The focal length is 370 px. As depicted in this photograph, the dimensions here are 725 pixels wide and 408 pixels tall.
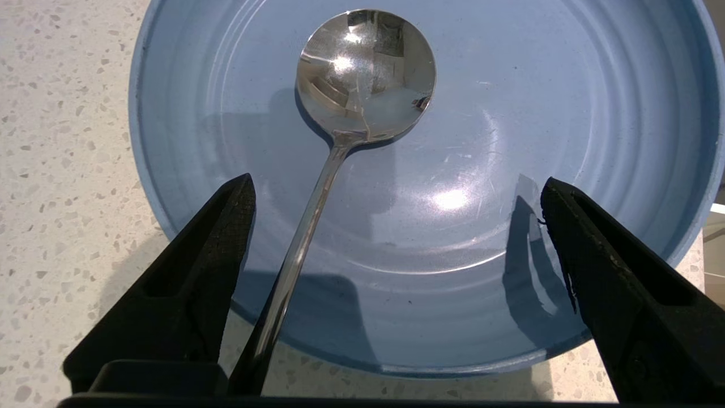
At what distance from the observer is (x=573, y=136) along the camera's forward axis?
0.137 meters

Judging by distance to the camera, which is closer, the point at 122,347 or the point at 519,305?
the point at 122,347

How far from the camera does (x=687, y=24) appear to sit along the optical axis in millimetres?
126

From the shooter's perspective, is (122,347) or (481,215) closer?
(122,347)

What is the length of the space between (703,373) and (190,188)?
136mm

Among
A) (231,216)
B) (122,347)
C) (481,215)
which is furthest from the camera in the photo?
(481,215)

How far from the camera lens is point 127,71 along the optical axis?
0.156 metres

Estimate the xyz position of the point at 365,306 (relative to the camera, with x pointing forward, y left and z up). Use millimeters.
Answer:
(120, -1, -31)

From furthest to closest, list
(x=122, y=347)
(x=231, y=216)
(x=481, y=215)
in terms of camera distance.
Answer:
(x=481, y=215) → (x=231, y=216) → (x=122, y=347)

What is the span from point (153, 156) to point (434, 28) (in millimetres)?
114

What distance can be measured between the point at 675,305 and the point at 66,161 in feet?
0.653

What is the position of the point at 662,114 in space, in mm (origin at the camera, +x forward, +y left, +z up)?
(131, -109, 35)

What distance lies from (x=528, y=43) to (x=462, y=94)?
1.39 inches

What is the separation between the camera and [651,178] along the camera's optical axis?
0.128m

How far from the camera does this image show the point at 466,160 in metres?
0.137

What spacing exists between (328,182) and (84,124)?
107mm

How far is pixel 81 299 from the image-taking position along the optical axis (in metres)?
0.131

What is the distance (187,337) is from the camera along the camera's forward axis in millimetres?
70

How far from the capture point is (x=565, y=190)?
0.359 ft

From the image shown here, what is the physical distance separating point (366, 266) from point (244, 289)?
4.0cm

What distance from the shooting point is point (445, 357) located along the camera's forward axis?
10.7 centimetres

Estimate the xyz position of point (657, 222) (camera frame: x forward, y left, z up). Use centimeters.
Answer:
(11.8, -9.6, -0.4)

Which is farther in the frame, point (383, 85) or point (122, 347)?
point (383, 85)
